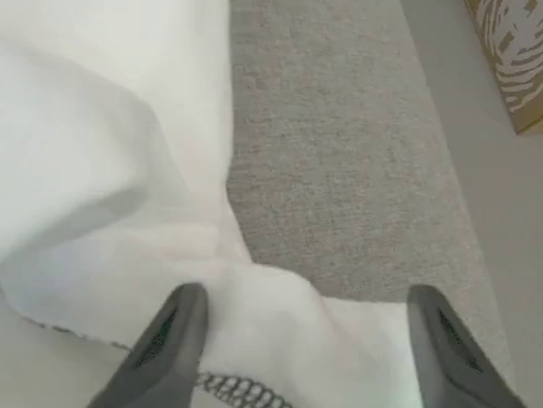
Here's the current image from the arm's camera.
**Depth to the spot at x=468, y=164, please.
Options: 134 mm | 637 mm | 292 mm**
637 mm

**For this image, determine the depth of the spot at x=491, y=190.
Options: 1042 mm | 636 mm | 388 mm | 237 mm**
636 mm

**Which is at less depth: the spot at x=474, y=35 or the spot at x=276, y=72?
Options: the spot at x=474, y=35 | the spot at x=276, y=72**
the spot at x=276, y=72

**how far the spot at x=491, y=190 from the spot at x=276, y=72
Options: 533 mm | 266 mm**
533 mm

